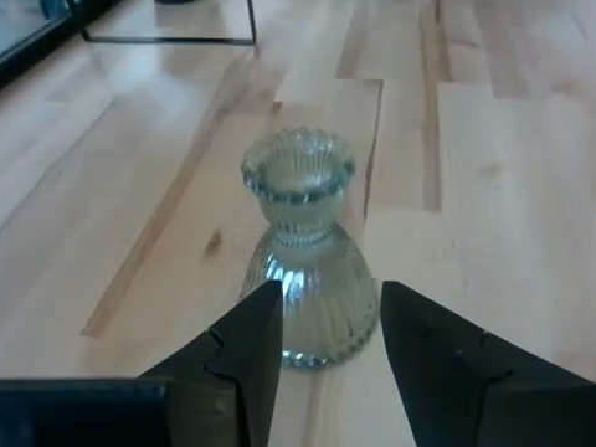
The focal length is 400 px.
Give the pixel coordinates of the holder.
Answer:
(304, 267)

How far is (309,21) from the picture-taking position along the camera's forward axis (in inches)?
17.72

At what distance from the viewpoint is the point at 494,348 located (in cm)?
6.8

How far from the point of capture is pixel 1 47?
0.405 m

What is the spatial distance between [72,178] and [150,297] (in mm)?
131

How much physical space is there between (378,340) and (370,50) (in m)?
0.302

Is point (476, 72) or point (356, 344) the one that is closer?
point (356, 344)

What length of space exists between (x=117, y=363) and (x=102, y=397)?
17.7 cm

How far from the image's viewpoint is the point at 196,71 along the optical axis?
0.382 m

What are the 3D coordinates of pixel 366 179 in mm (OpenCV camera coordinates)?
(45, -29, 264)

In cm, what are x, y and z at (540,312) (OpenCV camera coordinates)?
(11.7, 4.3, 19.2)

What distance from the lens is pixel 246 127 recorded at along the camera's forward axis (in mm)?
314

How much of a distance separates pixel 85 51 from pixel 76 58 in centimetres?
1.6

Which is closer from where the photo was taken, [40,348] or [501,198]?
[40,348]

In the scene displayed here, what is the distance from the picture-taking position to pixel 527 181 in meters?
0.252

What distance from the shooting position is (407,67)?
0.361m

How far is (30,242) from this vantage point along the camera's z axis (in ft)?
0.805

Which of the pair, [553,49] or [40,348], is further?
[553,49]
